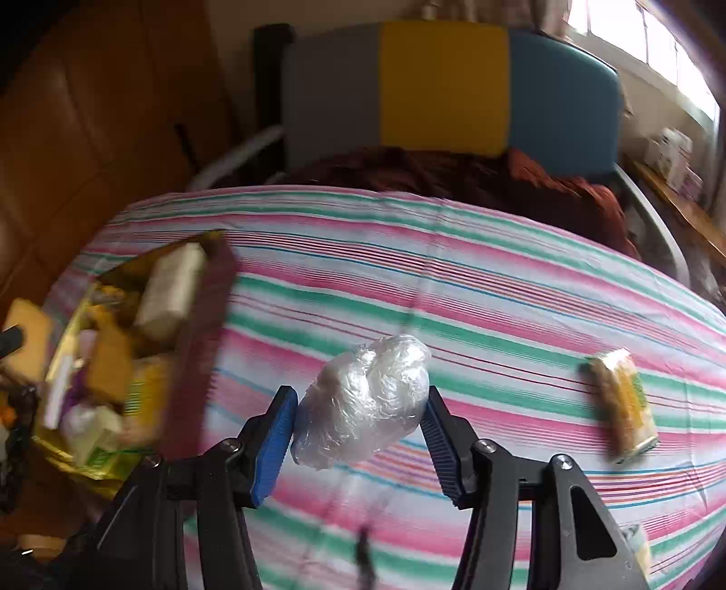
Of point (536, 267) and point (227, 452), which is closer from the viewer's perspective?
point (227, 452)

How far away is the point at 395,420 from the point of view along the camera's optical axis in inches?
3.88

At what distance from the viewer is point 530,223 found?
300 mm

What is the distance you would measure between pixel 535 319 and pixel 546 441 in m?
0.11

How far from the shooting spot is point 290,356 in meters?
0.22

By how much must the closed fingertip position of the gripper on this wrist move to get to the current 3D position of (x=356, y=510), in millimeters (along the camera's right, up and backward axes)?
(-1, -86, -17)

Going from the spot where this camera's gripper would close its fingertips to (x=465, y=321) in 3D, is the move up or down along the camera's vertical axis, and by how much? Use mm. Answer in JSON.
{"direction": "up", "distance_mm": 33}

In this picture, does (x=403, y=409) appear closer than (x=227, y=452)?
No

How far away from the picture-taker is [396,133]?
0.72m

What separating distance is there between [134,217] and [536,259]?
869 mm

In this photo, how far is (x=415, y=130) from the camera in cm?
68.6

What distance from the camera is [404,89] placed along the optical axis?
0.60 metres

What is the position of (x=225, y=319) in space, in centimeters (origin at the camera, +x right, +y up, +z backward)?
(-12.9, -0.2, -25.4)

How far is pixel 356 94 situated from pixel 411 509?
966 mm

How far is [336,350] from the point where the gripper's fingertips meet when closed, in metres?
0.09

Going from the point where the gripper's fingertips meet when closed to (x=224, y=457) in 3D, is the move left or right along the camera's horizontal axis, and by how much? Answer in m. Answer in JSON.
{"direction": "left", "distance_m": 0.040}

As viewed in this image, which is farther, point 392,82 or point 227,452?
point 392,82

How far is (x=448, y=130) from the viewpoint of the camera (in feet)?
2.12

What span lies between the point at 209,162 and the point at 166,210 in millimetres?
820

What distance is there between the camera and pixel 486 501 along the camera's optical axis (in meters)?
0.05

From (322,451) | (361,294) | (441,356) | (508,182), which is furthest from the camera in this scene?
(508,182)

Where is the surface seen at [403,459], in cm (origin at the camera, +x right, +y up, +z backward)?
(3.1, -9.4, -16.5)

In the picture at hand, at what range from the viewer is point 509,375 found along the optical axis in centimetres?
19.2

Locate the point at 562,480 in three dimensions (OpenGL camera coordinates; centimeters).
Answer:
(5.8, -4.6, -5.2)

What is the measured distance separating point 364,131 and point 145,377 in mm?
877

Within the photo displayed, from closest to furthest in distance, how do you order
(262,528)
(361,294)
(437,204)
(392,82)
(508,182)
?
(262,528)
(361,294)
(437,204)
(508,182)
(392,82)

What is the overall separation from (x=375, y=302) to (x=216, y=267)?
155 mm
